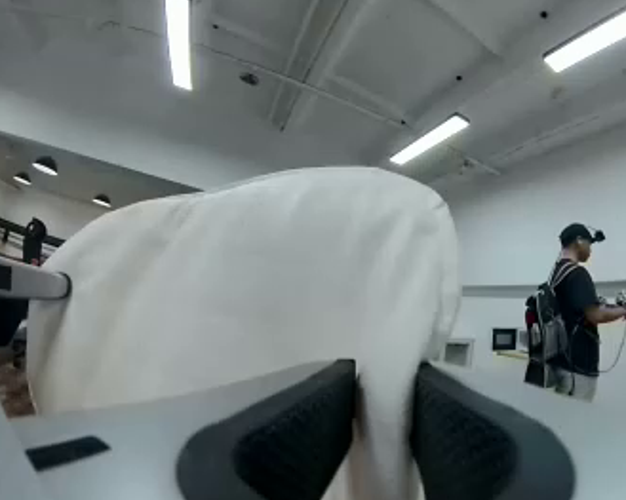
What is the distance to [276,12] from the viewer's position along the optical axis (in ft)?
7.63

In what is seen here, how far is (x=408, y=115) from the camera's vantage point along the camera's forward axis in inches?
125.55

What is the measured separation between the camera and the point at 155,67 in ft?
10.89

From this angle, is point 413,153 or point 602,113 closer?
point 602,113

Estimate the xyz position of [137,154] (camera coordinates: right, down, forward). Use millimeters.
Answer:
(-2356, -1191, 3547)

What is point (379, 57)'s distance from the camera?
2488 millimetres

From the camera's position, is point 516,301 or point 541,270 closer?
point 541,270

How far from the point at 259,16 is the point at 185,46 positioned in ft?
2.95

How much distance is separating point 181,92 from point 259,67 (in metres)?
1.99

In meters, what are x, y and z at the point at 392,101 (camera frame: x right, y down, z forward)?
(0.899, -1.770, 3.049)

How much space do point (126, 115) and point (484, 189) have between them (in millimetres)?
5055

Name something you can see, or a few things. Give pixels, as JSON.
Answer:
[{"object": "cushion", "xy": [362, 495]}]

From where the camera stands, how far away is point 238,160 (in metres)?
3.93

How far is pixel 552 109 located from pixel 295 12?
2.82 m

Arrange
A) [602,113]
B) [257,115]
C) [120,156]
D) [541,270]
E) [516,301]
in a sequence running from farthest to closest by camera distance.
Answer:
1. [257,115]
2. [120,156]
3. [516,301]
4. [541,270]
5. [602,113]

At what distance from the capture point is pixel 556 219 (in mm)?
2359

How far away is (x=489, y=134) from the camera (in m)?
2.88

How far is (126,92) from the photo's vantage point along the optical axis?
3480mm
